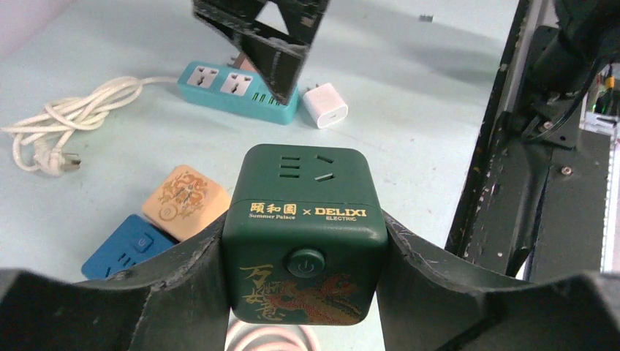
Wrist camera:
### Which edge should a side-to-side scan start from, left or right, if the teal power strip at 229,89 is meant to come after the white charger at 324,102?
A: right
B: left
A

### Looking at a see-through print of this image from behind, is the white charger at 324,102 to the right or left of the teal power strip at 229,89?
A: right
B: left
B

